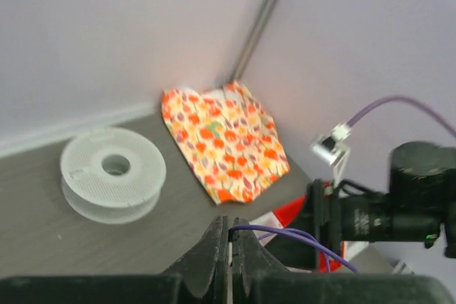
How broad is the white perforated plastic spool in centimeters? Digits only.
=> 19.1
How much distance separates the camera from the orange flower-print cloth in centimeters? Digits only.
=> 90.3
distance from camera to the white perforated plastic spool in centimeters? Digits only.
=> 67.0
